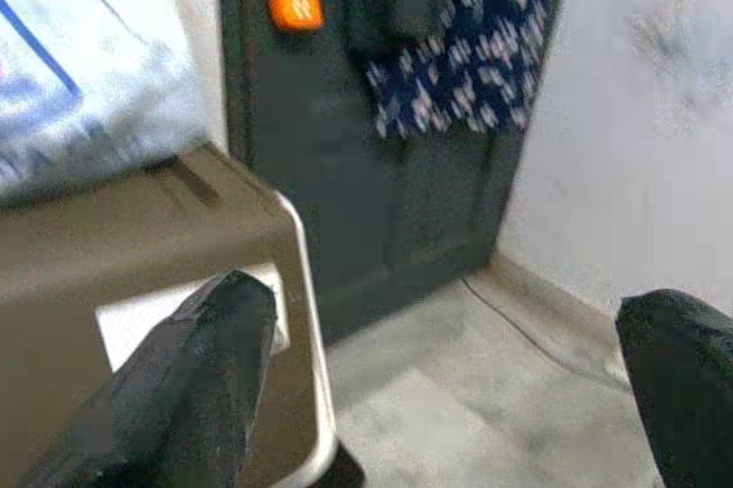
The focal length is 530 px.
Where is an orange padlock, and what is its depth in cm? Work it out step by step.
Position in the image: (297, 0)
Endpoints: (268, 2), (320, 2)
Span in the image = 320 - 268 = 52 px
Actual span ≈ 7.4 cm
Depth = focal length * actual span / span in the image = 530 * 7.4 / 52 = 75.4 cm
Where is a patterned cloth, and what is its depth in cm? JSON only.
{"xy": [470, 51], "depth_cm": 97.5}
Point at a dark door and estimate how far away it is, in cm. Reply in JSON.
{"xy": [376, 168], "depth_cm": 104.3}
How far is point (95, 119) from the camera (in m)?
0.317
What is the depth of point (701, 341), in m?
0.075
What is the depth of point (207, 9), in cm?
68.0
